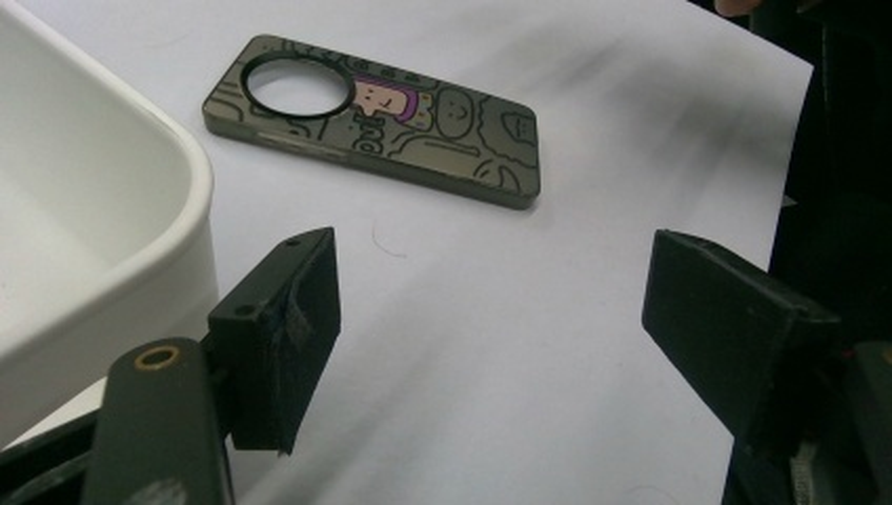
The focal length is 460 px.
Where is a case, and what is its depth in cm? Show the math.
Position in the image: (379, 114)
Opposite edges: (222, 79), (536, 157)
Apparent size = sqrt((536 - 222)^2 + (157 - 79)^2) = 324 px
Real size: about 16.3 cm
Depth = focal length * real size / apparent size = 460 * 16.3 / 324 = 23.1 cm
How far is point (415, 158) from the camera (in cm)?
22.0
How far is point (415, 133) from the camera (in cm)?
23.2
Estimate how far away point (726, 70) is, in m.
0.40
